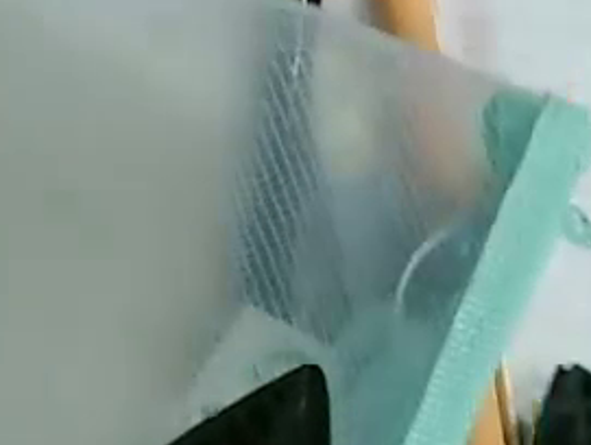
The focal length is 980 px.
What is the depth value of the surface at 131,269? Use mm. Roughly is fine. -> 203 mm
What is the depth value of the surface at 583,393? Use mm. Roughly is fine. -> 124 mm
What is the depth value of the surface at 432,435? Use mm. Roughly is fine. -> 153 mm
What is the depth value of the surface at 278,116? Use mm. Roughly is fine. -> 208 mm
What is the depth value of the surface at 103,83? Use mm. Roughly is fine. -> 208 mm
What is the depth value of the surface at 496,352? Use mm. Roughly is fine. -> 157 mm
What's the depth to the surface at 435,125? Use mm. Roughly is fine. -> 208 mm
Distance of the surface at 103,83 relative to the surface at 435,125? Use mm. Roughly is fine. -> 69 mm
